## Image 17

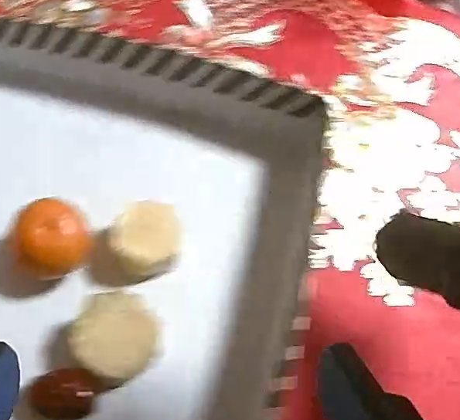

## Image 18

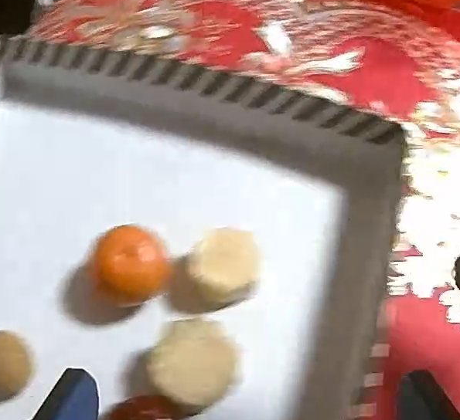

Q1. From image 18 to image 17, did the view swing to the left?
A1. no

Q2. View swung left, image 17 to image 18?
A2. yes

